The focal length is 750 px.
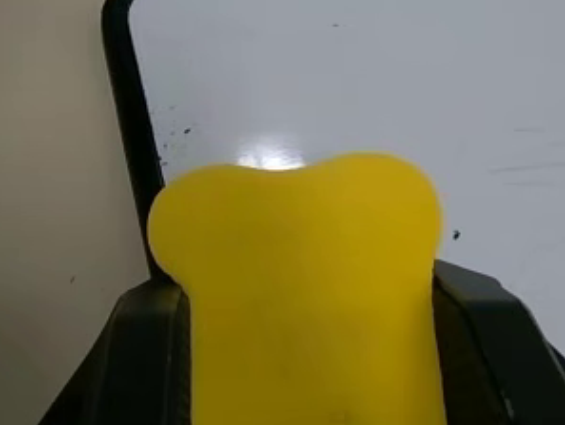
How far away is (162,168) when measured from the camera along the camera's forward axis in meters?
0.12

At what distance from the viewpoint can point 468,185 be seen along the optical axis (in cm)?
12.1

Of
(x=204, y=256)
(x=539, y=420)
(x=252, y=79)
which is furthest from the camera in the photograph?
(x=252, y=79)

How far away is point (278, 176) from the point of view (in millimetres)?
98

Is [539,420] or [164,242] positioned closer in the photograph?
[539,420]

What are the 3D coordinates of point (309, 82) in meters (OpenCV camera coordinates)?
(0.004, -0.022, 0.128)

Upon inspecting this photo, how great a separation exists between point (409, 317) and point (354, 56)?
5.6cm

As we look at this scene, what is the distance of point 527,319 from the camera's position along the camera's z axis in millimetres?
83

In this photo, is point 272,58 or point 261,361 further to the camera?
point 272,58

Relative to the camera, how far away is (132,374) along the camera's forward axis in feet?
0.24

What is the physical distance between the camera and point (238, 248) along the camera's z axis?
3.70 inches

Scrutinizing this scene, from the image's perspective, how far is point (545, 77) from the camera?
0.13 metres

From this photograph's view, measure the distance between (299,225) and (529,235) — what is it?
0.04 m

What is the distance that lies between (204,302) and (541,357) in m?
0.04

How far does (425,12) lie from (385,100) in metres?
0.02

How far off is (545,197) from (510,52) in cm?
2.7

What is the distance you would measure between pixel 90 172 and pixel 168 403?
6.5 centimetres

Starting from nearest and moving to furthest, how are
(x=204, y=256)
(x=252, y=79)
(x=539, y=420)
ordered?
(x=539, y=420), (x=204, y=256), (x=252, y=79)

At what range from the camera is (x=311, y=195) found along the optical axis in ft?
0.32

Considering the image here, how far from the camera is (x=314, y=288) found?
3.61 inches

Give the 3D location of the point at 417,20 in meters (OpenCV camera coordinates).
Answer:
(0.023, -0.034, 0.134)

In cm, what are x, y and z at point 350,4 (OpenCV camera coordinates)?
(1.2, -3.7, 13.5)
